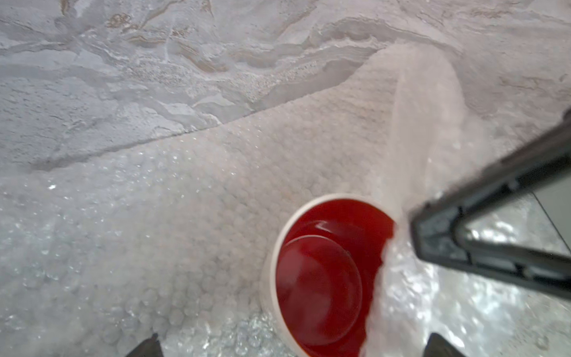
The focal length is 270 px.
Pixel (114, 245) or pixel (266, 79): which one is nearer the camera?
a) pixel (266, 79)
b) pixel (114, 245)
b
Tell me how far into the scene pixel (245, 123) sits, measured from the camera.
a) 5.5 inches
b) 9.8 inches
b
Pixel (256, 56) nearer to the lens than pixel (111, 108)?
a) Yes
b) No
b
